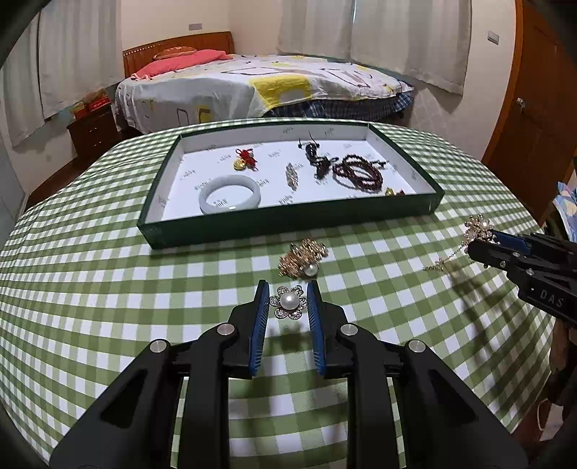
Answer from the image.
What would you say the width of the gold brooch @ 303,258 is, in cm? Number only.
2.9
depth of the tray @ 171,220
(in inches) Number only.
6.5
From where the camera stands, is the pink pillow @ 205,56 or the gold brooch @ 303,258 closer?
gold brooch
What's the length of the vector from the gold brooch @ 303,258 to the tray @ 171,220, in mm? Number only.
113
